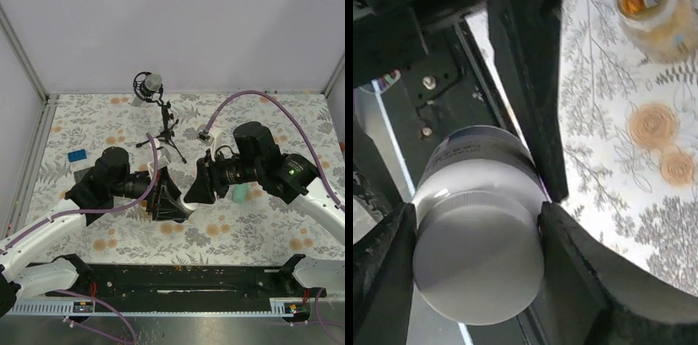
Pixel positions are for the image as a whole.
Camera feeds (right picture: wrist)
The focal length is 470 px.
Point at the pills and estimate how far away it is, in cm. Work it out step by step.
Pixel: (666, 38)
Endpoints: (625, 33), (690, 0)
Apparent size = √((690 − 625)² + (33 − 0)²) = 73 px
Physical size ≈ 5.0 cm
Distance = focal length × physical size / apparent size = 470 × 5.0 / 73 = 32.2 cm
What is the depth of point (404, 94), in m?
0.546
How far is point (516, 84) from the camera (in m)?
0.160
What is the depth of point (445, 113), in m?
0.512
